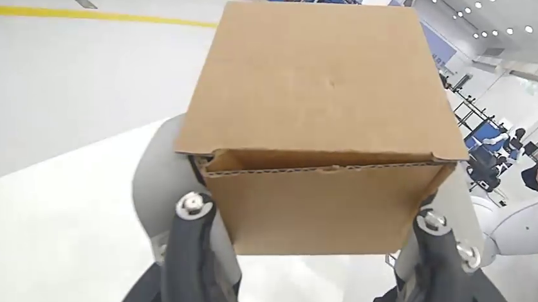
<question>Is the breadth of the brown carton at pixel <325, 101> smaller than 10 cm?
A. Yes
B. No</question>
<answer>A. Yes</answer>
